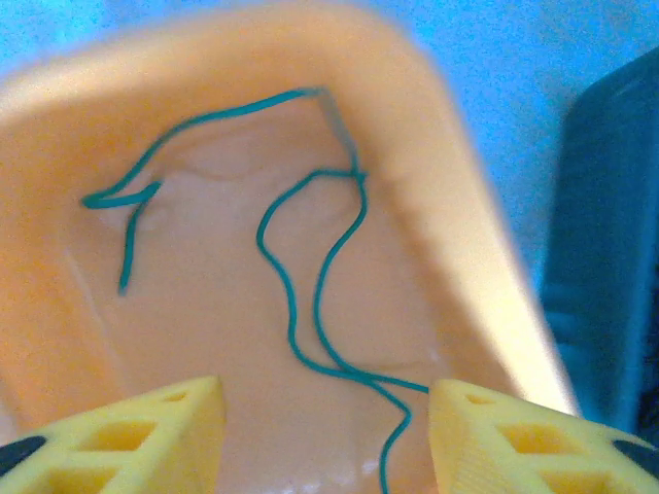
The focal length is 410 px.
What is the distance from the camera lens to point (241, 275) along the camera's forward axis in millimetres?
178

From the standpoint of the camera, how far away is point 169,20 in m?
0.177

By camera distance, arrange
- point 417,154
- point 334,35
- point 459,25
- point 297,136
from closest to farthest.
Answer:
point 334,35 → point 417,154 → point 297,136 → point 459,25

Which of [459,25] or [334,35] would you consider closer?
[334,35]

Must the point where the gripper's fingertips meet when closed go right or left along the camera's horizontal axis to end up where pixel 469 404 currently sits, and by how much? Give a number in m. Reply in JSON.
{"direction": "right", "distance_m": 0.027}

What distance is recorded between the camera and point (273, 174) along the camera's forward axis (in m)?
0.184

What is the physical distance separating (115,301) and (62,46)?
10.6 centimetres

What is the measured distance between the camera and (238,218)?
0.179 metres

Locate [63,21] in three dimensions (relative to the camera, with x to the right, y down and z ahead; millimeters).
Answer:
(-106, -94, 164)

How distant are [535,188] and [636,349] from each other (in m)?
0.105

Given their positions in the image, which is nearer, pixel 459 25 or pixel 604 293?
pixel 604 293

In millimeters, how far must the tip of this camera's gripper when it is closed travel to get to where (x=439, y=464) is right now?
28

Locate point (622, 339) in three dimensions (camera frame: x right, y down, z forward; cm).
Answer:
(12.5, 3.7, 16.8)

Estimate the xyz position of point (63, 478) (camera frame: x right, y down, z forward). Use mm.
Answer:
(-39, 34, 60)

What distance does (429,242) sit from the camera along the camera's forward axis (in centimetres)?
18.1

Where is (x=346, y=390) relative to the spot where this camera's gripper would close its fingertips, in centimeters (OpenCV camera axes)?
(1.0, 3.2, 9.7)

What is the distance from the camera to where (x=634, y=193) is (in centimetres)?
17.7

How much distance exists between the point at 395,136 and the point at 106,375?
15.0cm

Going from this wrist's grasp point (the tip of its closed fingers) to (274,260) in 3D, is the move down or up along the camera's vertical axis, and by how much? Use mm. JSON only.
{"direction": "up", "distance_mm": 30}

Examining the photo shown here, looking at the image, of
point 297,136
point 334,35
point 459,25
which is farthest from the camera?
point 459,25

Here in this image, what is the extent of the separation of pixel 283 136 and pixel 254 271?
0.205ft

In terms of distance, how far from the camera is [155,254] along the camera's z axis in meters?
0.168

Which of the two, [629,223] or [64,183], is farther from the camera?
[629,223]

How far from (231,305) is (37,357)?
74 millimetres

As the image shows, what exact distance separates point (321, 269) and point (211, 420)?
11.0cm

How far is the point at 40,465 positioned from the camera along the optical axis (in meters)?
0.057

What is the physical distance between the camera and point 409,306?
201 mm
